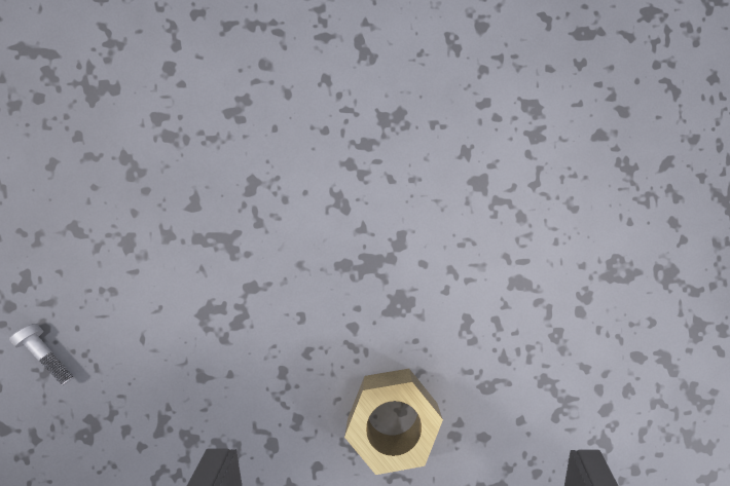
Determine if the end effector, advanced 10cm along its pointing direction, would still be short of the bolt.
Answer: No.
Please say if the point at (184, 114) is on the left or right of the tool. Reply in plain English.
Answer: In the photo, the point at (184, 114) is found to the left of the gripper.
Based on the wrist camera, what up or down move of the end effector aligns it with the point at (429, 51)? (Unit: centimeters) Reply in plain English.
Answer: For the arm to point straight at the point at (429, 51), its up/down shift in the gripper's own frame is 9.6cm up.
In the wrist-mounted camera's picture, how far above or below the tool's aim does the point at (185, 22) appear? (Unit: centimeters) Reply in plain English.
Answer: In the wrist camera image, the vertical offset of the point at (185, 22) from the gripper's pointing line is 10.7cm up.
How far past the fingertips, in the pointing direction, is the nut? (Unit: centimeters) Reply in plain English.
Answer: The approach-axis offset between the TCP and the nut is 5.8cm.
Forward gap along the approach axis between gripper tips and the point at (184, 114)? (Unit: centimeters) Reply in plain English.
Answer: The axial distance from the jaws to the point at (184, 114) is 10.5cm.
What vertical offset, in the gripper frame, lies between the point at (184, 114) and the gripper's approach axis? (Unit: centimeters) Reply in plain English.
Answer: In the eye-in-hand camera, the up/down gap between the gripper's aim and the point at (184, 114) is 7.2cm up.
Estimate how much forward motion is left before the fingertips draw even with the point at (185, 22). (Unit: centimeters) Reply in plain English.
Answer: The forward offset of the point at (185, 22) from the gripper's fingertips along the gripper's pointing direction is 11.7cm.
